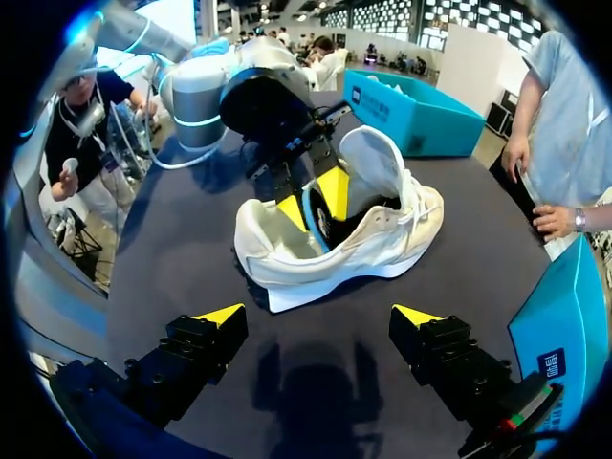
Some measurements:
Point (260, 150) closer than point (341, 103)?
A: No
B: Yes
A
For point (316, 201) and point (147, 264), whose distance to the camera is larger?
A: point (147, 264)
B: point (316, 201)
A
I need to know which is nearer the camera, point (165, 132) or point (326, 120).
A: point (165, 132)
B: point (326, 120)
B
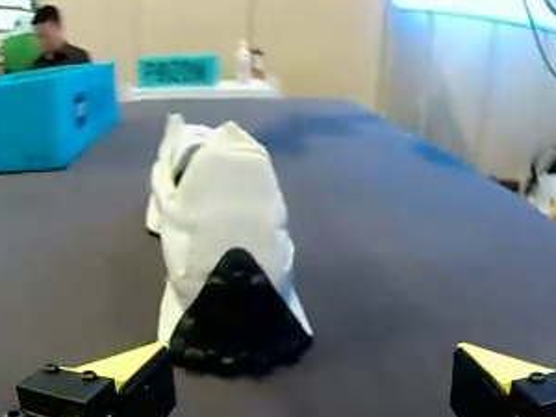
Point (364, 143) closer than point (419, 217)?
A: No
B: Yes
A
For point (486, 336) and point (325, 210), whose distance to the camera is larger?
A: point (325, 210)
B: point (486, 336)
A
I need to know which is nearer the camera, point (123, 121) or point (169, 19).
A: point (123, 121)
B: point (169, 19)
A
